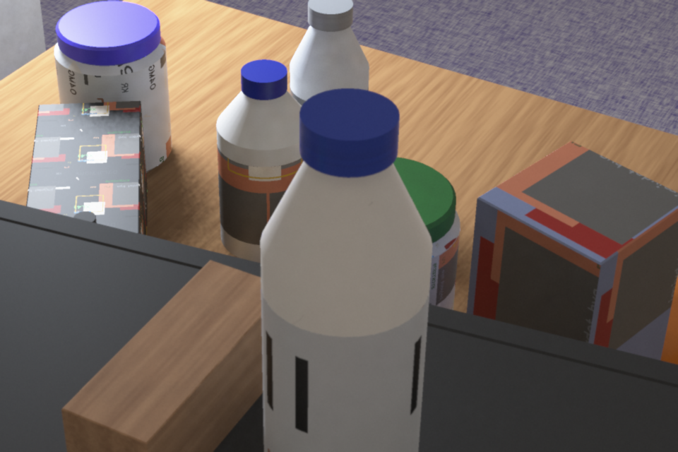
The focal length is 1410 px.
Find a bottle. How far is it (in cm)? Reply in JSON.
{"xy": [345, 287], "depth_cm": 42.6}
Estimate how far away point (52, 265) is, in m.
0.616
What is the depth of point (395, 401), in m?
0.459
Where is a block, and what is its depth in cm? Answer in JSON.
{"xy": [178, 373], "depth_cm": 50.3}
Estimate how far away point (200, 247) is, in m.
0.968
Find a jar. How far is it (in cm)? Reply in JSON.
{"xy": [117, 66], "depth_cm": 97.8}
